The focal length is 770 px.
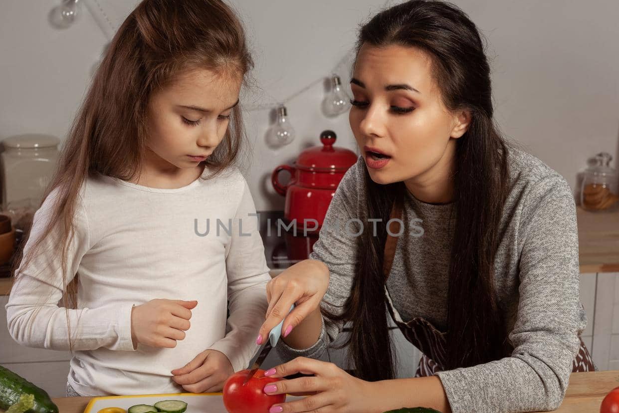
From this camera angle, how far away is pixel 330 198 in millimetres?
2306

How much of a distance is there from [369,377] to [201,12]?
77 centimetres

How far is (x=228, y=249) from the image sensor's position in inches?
59.0

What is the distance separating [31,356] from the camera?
2.15m

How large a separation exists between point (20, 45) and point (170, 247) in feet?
4.38

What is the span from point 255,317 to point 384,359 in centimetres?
28

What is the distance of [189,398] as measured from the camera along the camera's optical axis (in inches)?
44.5

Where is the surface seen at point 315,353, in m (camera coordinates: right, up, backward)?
(0.01, -0.28, -1.43)

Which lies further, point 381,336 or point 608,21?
point 608,21

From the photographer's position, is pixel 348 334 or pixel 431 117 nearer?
pixel 431 117

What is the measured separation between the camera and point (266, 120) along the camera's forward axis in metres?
2.58

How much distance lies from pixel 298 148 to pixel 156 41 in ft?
4.43

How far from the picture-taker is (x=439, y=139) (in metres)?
1.35

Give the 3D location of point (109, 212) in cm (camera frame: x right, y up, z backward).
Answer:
(-35, -1, -135)

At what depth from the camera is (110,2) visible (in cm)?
241

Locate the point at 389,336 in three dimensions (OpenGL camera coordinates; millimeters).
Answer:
(161, -261, -1529)

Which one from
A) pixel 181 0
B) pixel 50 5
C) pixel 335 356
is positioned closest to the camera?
pixel 181 0

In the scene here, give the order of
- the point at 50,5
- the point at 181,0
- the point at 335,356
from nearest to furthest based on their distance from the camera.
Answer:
the point at 181,0
the point at 335,356
the point at 50,5

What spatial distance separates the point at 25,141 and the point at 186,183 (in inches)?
44.4

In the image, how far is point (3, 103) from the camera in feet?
7.99

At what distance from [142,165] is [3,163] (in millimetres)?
1182

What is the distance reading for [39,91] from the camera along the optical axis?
2445mm

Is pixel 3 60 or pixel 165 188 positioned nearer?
pixel 165 188
